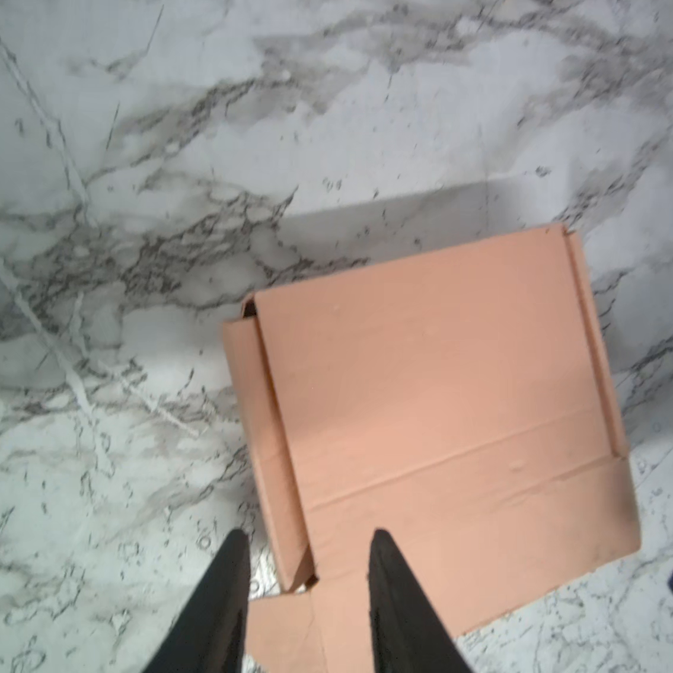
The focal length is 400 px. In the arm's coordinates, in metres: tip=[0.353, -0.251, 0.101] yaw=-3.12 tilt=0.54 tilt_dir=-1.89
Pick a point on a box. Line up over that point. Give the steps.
Box: at (421, 372)
Going straight down, the gripper lands at: (274, 481)
Error right in the image ≈ 0.058 m
Error up in the image ≈ 0.036 m
Image right, in the arm's axes = (cos(yaw), sin(yaw)) = (cos(-3.12), sin(-3.12)) = (-1.000, -0.022)
Image up, in the arm's axes = (-sin(yaw), cos(yaw)) = (0.022, -1.000)
Move = error right × image right + error up × image up = 0.058 × (-1.000, -0.022) + 0.036 × (0.022, -1.000) = (-0.057, -0.037) m
Goal = tip + move = (0.353, -0.251) + (-0.057, -0.037) = (0.296, -0.288) m
Distance to move = √((-0.057)² + (-0.037)²) = 0.068 m
Already lined up (within 0.02 m)? 0.068 ≥ 0.02, so no
